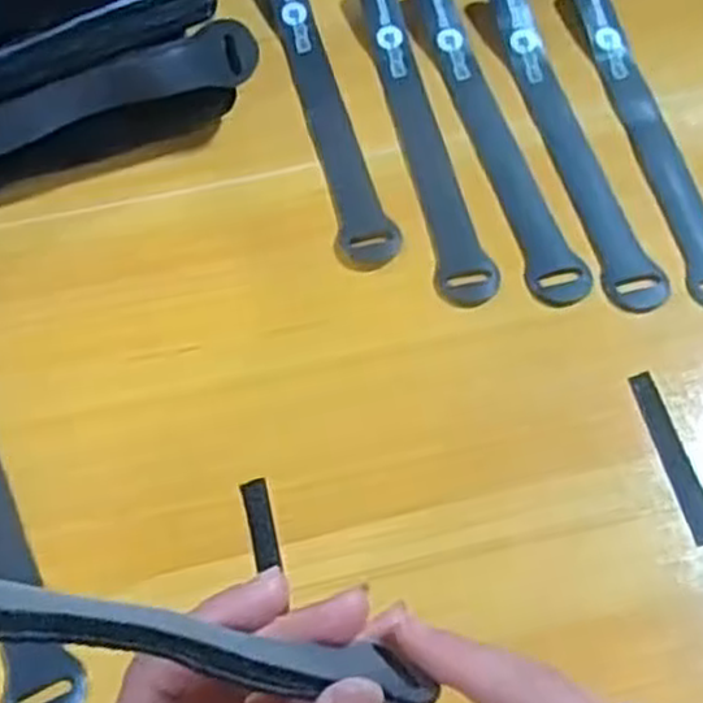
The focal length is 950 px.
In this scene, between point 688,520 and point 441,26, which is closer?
point 688,520

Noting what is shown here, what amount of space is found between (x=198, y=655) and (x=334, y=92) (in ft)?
1.104

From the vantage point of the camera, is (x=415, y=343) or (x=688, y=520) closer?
(x=688, y=520)

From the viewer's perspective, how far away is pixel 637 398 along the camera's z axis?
1.298 ft

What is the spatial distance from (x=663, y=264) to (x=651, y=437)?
87mm

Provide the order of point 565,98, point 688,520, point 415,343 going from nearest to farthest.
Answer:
point 688,520
point 415,343
point 565,98

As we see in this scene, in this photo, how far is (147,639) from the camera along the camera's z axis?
0.677ft

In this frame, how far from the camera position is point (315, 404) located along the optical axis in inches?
15.48

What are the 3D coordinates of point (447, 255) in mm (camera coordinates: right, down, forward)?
(43, -44, 430)

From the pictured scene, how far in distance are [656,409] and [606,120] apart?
16.2 cm

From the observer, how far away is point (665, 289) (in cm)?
42.2

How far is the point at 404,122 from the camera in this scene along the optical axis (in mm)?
474

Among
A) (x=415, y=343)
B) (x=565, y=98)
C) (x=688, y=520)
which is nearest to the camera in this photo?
(x=688, y=520)

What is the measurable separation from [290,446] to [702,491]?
161 mm

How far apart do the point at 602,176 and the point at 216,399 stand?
21.4 cm

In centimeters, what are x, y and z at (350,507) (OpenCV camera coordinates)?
(-0.1, 6.1, 37.6)

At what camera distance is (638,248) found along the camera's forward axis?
433mm

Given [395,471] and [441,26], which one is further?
[441,26]

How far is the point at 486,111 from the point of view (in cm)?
47.7

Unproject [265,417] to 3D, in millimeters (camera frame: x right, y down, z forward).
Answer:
(-35, 27, 390)

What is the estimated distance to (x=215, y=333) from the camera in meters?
0.411

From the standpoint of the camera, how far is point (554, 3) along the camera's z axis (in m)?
0.522

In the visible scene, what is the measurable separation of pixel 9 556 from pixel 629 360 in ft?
0.855
